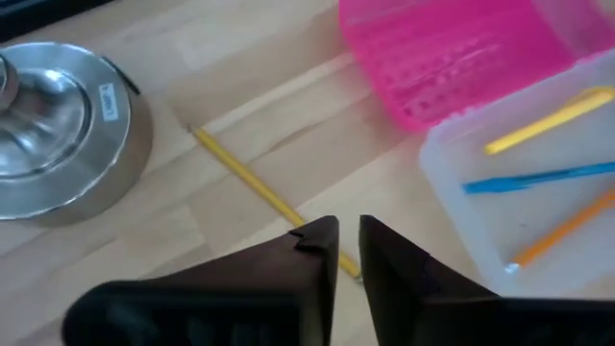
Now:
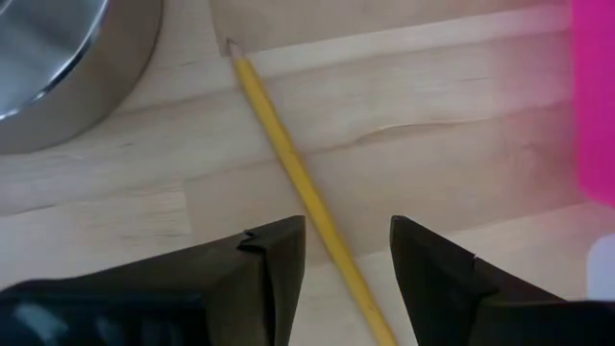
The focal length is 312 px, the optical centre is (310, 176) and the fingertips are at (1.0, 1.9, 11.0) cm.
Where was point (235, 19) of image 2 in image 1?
[189, 112]
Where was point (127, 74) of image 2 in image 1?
[139, 161]
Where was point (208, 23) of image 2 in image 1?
[175, 120]
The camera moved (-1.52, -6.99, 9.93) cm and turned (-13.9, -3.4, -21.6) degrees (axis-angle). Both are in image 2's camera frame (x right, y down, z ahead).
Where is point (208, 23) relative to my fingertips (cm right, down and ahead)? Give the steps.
Same point in image 1: (175, 120)
Lens distortion: small, but the parallax is too slight for a reliable depth
Estimated depth ≈ 12.4 cm
Right of the camera = (x - centre x) · depth / focal length = (208 - 310) · 12.4 / 312 = -4.1 cm
Down from the camera = (y - centre y) · depth / focal length = (23 - 176) · 12.4 / 312 = -6.1 cm
From the fingertips = (right, down, depth) - fingertips = (-4.1, -6.1, 12.4) - (1.0, 1.9, 11.0) = (-5.1, -8.0, 1.4) cm
Between the fingers? no
